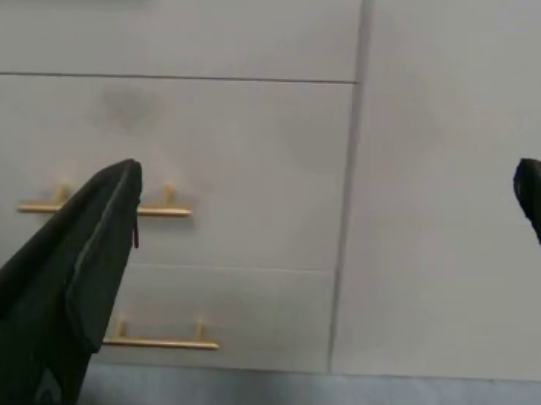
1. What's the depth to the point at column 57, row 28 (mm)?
Roughly 322 mm.
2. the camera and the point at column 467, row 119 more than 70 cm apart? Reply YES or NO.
NO
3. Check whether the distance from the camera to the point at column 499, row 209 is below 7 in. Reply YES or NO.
NO
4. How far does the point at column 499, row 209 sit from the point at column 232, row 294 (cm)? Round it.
29 cm or so.
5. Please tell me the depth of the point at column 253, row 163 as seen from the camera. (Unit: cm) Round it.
40 cm, roughly.
